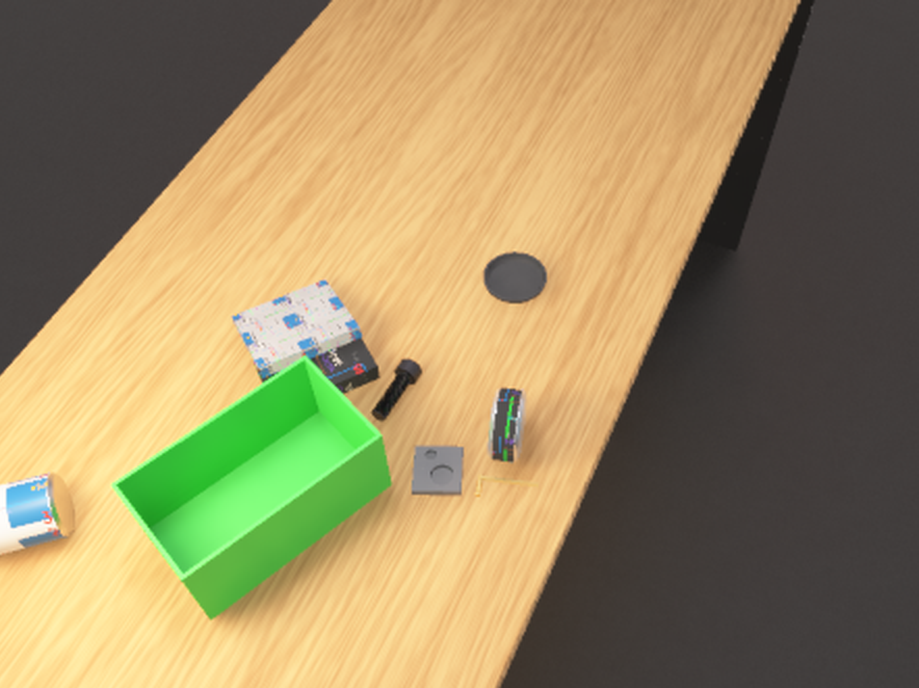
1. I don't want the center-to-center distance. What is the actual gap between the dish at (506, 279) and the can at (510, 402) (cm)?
16.8
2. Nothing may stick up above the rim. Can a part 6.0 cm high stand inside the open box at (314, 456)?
Yes.
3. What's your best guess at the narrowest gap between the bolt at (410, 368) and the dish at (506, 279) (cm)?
15.1
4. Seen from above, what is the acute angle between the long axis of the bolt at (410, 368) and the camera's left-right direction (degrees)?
62
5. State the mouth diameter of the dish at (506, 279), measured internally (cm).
7.9
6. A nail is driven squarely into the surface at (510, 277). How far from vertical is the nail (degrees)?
0
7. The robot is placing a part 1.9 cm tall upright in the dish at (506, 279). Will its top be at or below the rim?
No.
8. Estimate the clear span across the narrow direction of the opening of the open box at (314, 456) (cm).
13.3
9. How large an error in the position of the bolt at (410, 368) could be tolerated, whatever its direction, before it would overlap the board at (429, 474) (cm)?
5.0
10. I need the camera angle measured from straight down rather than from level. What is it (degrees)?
37
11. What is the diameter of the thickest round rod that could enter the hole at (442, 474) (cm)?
2.7
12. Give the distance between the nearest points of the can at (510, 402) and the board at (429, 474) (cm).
3.2
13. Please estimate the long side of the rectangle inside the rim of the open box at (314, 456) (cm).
24.0
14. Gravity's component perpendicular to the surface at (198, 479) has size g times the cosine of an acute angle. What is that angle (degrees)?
89
